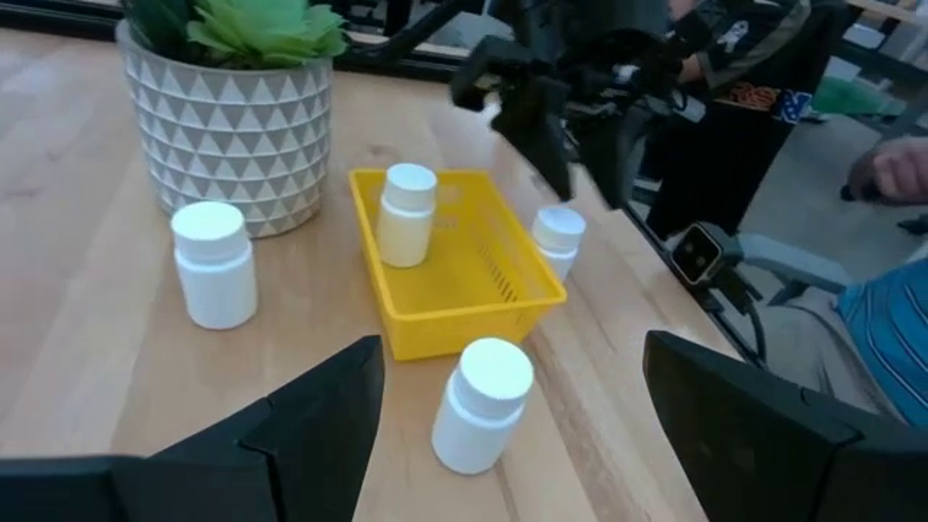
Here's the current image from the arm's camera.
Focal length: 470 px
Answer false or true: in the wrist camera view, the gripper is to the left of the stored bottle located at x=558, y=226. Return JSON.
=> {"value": "true"}
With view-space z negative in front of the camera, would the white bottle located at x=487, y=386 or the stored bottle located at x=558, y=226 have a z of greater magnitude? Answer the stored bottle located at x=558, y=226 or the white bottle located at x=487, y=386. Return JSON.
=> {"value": "the stored bottle"}
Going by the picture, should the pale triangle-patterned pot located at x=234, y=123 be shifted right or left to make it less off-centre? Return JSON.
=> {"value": "right"}
